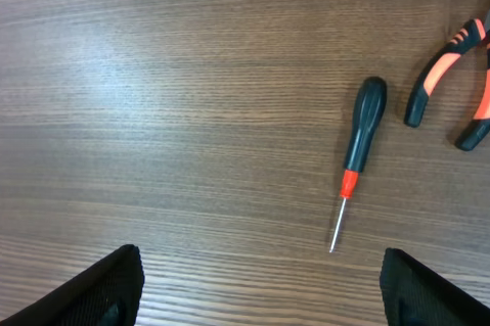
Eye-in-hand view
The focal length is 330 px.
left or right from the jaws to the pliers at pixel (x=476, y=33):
Right
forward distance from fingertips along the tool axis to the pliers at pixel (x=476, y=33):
18 cm
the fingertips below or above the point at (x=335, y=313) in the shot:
Above
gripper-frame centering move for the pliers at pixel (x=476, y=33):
Right 16 cm, then up 4 cm
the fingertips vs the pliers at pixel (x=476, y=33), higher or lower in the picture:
Lower
